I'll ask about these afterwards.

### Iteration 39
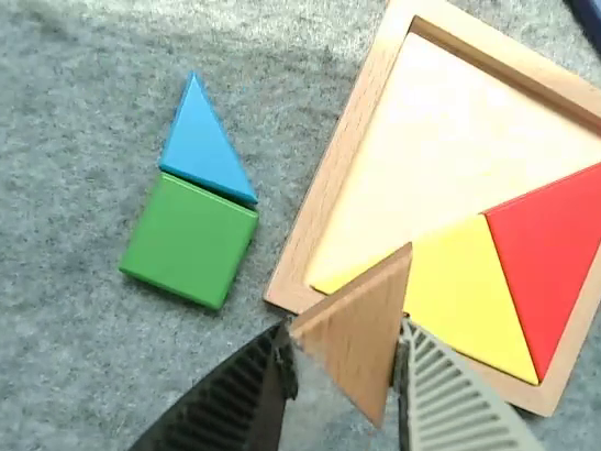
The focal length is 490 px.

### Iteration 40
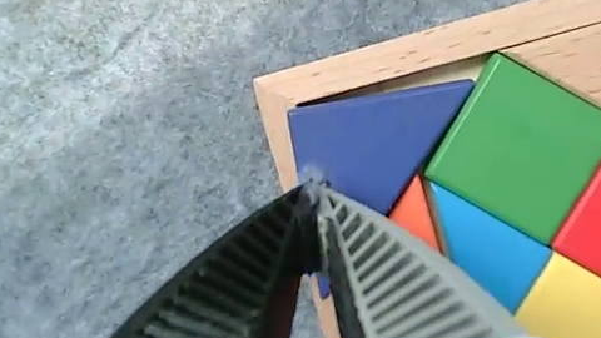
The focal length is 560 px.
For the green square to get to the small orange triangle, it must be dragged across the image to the left.
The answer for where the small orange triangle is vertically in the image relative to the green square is down.
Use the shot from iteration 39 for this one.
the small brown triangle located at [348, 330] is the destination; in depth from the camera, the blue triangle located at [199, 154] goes closer
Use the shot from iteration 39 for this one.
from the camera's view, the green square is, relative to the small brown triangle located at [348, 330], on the left.
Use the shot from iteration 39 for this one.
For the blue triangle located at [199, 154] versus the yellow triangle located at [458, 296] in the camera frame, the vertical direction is up.
